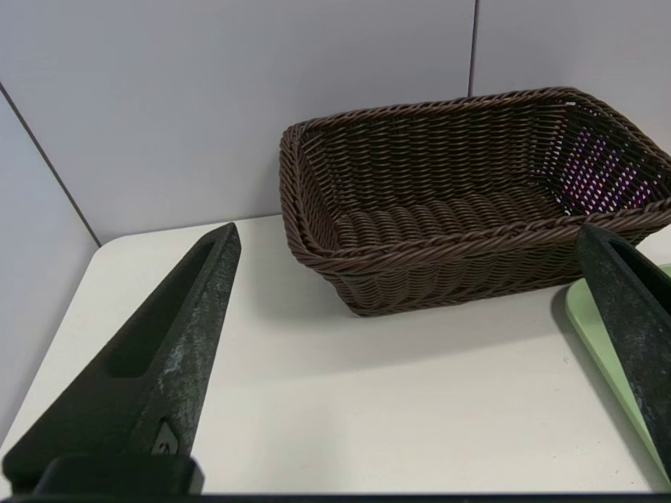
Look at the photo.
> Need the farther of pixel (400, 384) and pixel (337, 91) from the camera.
pixel (337, 91)
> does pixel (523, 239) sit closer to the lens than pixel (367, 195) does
Yes
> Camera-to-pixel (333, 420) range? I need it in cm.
31.3
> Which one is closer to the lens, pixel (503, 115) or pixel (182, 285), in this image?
pixel (182, 285)
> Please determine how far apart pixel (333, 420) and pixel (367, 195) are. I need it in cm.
23.2
